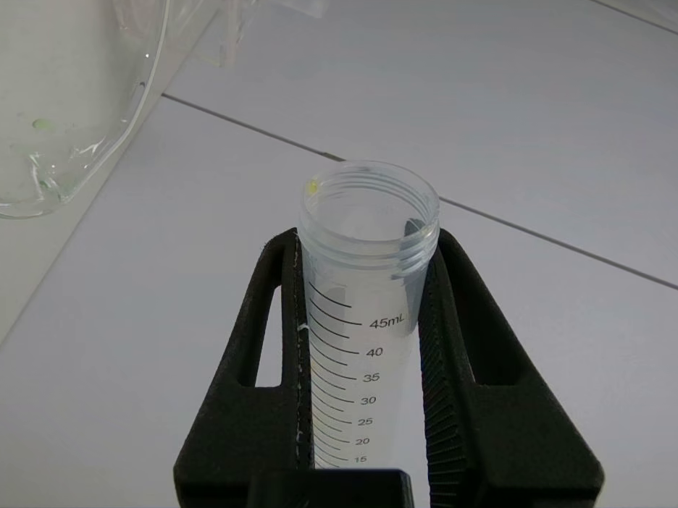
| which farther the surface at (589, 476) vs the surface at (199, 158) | The surface at (199, 158). |
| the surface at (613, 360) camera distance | 39.2 cm. |
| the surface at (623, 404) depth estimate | 37.6 cm. |
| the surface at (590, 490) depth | 9.0 cm. |
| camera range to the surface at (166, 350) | 31.7 cm. |
